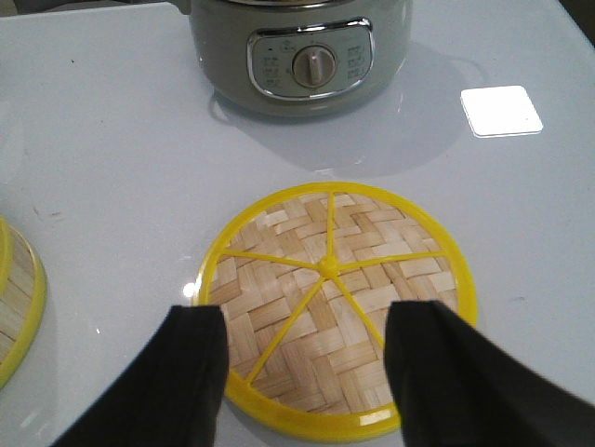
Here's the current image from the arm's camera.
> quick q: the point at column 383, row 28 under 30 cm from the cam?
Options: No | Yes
No
